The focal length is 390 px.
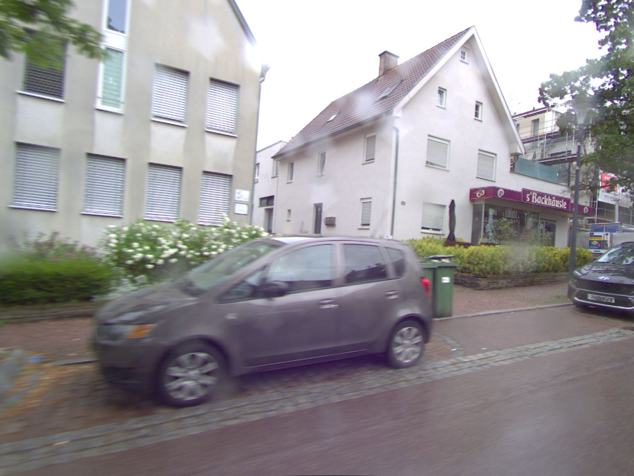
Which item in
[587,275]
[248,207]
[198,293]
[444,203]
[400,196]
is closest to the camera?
[198,293]

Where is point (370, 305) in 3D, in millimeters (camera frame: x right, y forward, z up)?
(623, 4523, -754)

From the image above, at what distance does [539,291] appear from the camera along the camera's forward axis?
10650 mm

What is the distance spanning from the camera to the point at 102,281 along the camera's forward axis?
729 cm

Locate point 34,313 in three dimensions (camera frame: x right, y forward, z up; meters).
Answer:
(-4.56, 6.49, -1.17)

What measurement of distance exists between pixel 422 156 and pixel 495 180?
476cm

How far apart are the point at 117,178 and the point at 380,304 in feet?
30.9

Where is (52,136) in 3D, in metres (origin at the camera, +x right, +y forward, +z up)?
(-6.79, 10.34, 2.50)

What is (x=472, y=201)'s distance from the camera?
57.7ft

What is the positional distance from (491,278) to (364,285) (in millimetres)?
8747

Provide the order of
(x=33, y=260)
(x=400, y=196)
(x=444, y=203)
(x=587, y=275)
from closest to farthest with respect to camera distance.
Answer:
(x=33, y=260) < (x=587, y=275) < (x=400, y=196) < (x=444, y=203)

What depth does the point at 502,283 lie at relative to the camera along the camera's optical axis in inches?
469

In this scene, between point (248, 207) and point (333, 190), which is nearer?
point (248, 207)

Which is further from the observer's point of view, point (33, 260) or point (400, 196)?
point (400, 196)

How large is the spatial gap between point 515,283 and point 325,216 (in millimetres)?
9228

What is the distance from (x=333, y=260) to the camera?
4365mm

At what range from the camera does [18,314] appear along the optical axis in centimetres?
640

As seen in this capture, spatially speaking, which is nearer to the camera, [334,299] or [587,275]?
[334,299]

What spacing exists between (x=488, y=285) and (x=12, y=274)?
1132cm

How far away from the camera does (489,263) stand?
12.0m

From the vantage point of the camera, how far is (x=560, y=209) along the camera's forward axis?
1954cm

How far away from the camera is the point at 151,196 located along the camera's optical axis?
456 inches

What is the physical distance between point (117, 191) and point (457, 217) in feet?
43.6
